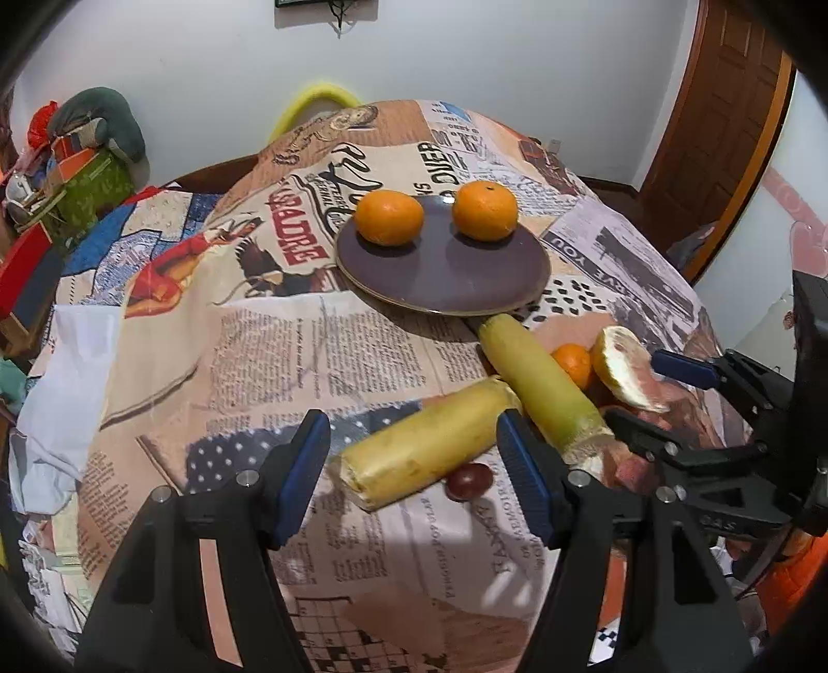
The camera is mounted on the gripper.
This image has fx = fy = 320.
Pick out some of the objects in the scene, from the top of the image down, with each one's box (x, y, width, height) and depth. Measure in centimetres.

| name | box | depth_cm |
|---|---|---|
| yellow curved tube | [268, 83, 93, 61] | 100.2 |
| orange | [452, 181, 67, 61] | 27.4 |
| small orange fruit | [353, 189, 71, 57] | 25.8 |
| dark round plate | [336, 196, 215, 120] | 27.6 |
| yellow-green cylindrical vegetable | [479, 314, 133, 141] | 14.9 |
| orange | [552, 343, 40, 47] | 19.4 |
| yellow-green cylindrical vegetable | [328, 377, 193, 134] | 14.6 |
| dark red grape | [445, 463, 49, 39] | 15.5 |

